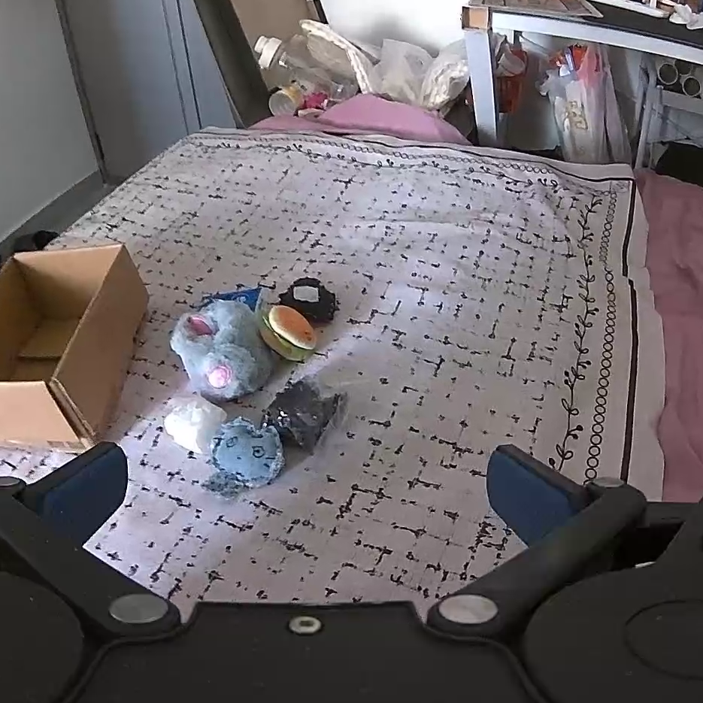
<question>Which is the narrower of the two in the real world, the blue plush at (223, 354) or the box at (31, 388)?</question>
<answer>The blue plush</answer>
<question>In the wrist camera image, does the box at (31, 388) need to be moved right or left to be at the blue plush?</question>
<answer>Right</answer>
